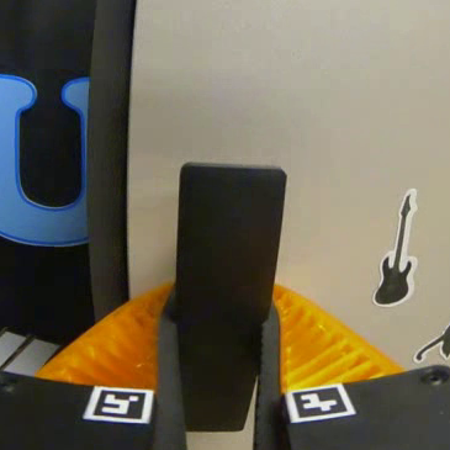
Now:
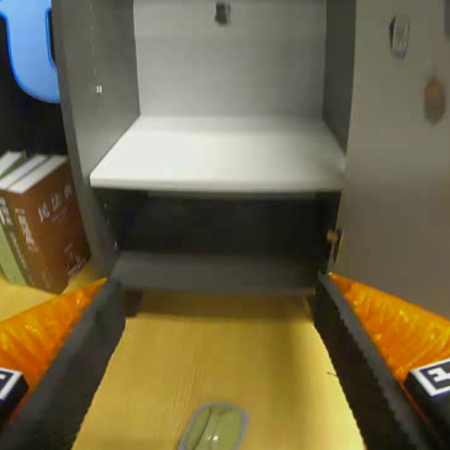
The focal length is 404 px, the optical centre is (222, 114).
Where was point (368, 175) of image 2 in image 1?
hidden
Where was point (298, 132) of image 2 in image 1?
hidden
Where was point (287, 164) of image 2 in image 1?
hidden
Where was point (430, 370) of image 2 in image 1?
on the gripper
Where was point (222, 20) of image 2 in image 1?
hidden
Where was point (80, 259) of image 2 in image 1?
hidden
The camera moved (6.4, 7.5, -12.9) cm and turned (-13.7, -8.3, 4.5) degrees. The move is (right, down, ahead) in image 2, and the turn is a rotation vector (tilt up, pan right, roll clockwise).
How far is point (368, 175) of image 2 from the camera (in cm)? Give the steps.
Match in image 1: hidden, so can't triangulate
Estimated depth ≈ 41.8 cm
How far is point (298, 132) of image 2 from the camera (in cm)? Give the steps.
Match in image 1: hidden, so can't triangulate
Estimated depth ≈ 62.9 cm
